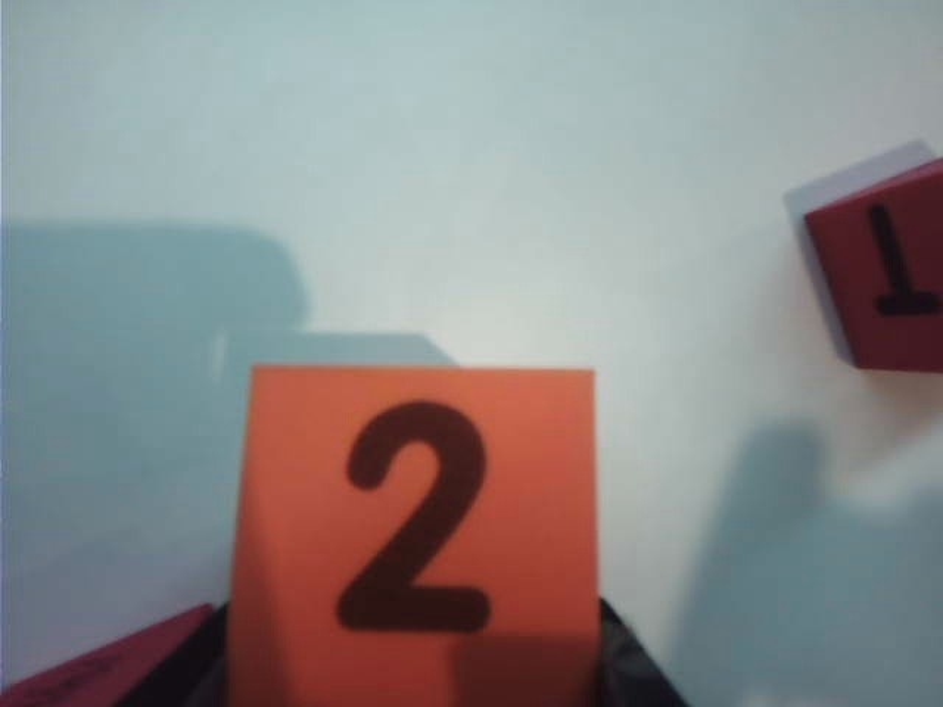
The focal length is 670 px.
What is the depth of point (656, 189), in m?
0.19
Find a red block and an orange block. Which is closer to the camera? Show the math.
Red block: pixel (878, 236), depth ≈ 17.6 cm
Orange block: pixel (414, 570), depth ≈ 9.2 cm
Comparison: 9.2 < 17.6
Closer: orange block
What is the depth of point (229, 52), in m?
0.17
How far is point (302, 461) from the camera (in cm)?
9.4
